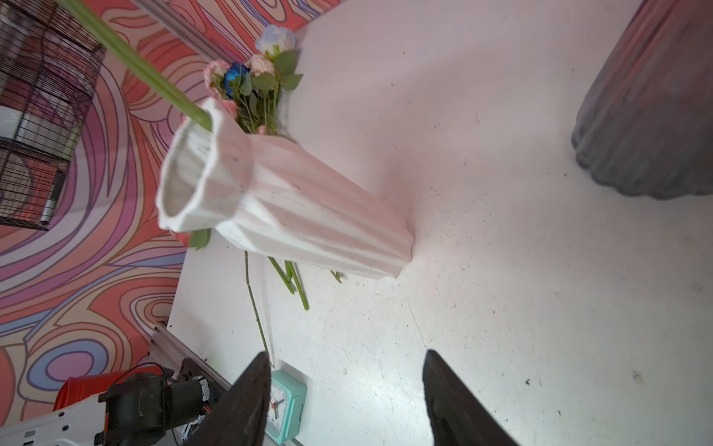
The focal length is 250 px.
From the wrist cam's viewpoint, getting the tool on the ribbed white ceramic vase at (308, 216) means going up.
Measured along the approach axis, the fingertips are short of the ribbed white ceramic vase at (308, 216) by 8.4 centimetres.
Centering the tool tip on the ribbed white ceramic vase at (308, 216) calls for a sideways translation of 1.9 centimetres to the left.
